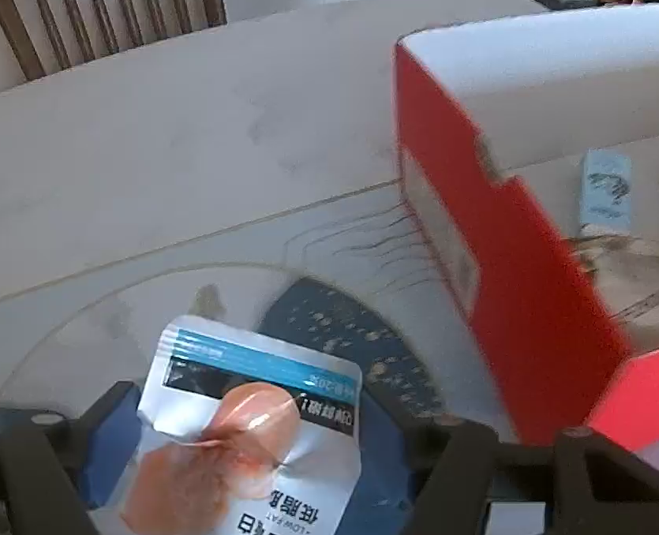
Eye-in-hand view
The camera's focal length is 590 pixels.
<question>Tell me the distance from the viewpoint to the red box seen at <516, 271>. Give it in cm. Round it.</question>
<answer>23 centimeters or so.</answer>
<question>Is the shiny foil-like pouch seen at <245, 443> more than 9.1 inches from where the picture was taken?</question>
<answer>No</answer>
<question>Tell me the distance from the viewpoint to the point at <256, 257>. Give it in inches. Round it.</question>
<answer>It's about 14 inches away.</answer>
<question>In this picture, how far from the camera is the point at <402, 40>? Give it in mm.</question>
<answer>About 291 millimeters.</answer>
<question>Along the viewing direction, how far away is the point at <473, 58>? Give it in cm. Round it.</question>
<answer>It's 31 centimeters away.</answer>
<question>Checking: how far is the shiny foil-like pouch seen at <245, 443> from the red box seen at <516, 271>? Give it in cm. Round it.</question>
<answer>They're about 14 centimeters apart.</answer>
